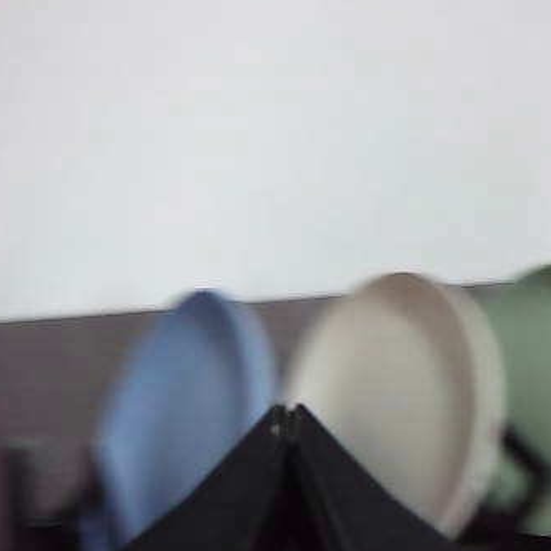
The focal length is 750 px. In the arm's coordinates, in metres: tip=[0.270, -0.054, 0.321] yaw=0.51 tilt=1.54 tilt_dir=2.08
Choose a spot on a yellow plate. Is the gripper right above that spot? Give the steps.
Yellow plate: pixel (400, 395)
Going straight down, the gripper lands: below the image
Offset right in the image ≈ 0.099 m
Offset up in the image ≈ 0.350 m
Image right, in the arm's axes = (cos(yaw), sin(yaw)) = (cos(0.51), sin(0.51)) = (0.873, 0.488)
Image up, in the arm's axes = (-sin(yaw), cos(yaw)) = (-0.488, 0.873)
Move = offset right · image right + offset up · image up = 0.099 · (0.873, 0.488) + 0.350 · (-0.488, 0.873) = (-0.084, 0.354) m
Goal = tip + move = (0.270, -0.054) + (-0.084, 0.354) = (0.186, 0.300) m
Length of the move = √((-0.084)² + 0.354²) = 0.364 m
Lined up (within 0.02 m)? 0.364 ≥ 0.02, so no
